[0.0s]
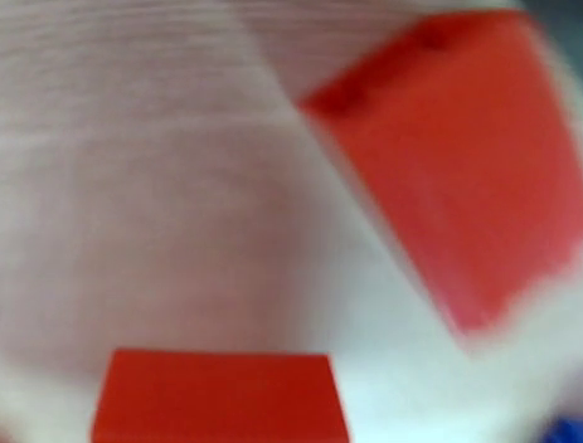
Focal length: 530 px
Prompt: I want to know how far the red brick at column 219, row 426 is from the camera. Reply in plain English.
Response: The z-distance from the camera to the red brick at column 219, row 426 is 2.3 inches.

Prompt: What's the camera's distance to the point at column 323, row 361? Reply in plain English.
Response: Along the camera's viewing axis, the point at column 323, row 361 is 2.8 inches out.

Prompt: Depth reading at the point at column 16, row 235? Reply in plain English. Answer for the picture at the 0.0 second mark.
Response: In camera coordinates, the point at column 16, row 235 has a depth of 3.5 inches.

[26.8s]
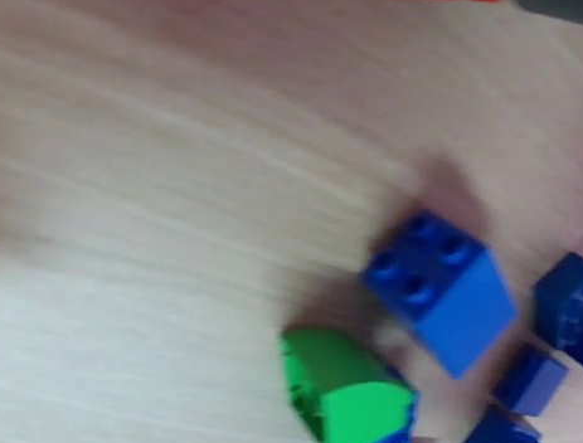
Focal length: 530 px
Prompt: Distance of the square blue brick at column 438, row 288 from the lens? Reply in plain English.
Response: In camera coordinates, the square blue brick at column 438, row 288 has a depth of 5.8 inches.

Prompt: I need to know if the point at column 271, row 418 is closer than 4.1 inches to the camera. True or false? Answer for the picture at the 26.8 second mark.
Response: False

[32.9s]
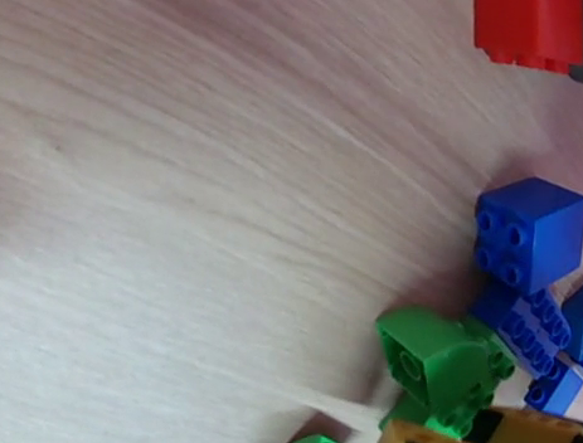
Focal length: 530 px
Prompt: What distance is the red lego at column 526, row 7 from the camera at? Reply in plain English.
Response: From where the picture was taken, the red lego at column 526, row 7 is about 6.0 inches away.

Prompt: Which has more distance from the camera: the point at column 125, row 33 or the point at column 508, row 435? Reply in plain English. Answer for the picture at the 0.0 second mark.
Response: Of the point at column 508, row 435 and the point at column 125, row 33, the more remote from the camera is the point at column 508, row 435.

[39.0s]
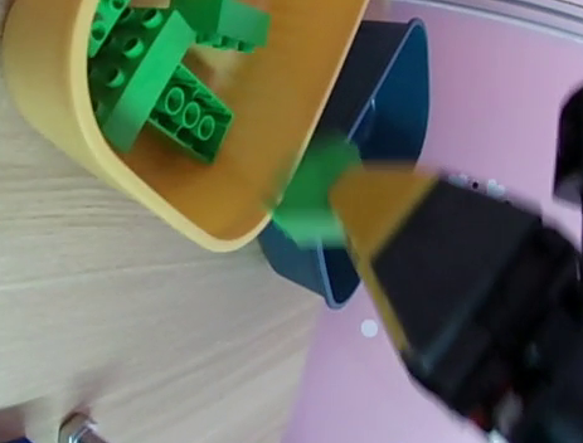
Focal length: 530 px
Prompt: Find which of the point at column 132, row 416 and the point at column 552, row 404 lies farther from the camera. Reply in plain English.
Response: For the point at column 132, row 416 versus the point at column 552, row 404, the deeper object is the point at column 132, row 416.

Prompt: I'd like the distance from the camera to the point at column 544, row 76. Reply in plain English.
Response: The point at column 544, row 76 sits 21.6 inches from the camera.

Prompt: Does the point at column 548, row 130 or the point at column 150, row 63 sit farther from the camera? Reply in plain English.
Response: For the point at column 548, row 130 versus the point at column 150, row 63, the deeper object is the point at column 548, row 130.

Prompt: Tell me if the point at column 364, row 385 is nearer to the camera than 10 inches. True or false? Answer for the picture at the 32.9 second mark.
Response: True

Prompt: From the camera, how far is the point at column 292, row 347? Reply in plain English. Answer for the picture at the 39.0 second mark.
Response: The distance between the lens and the point at column 292, row 347 is 21.4 inches.

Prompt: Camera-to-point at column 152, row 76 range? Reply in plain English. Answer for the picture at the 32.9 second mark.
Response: Along the camera's viewing axis, the point at column 152, row 76 is 5.3 inches out.

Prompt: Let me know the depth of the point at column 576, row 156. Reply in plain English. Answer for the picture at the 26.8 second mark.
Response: The point at column 576, row 156 has a depth from the camera of 8.1 inches.

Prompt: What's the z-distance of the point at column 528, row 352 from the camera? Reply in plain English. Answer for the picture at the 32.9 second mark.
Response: From where the picture was taken, the point at column 528, row 352 is about 8.8 inches away.

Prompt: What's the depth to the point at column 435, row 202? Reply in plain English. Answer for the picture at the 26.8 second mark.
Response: Relative to the camera, the point at column 435, row 202 sits at a depth of 6.8 inches.

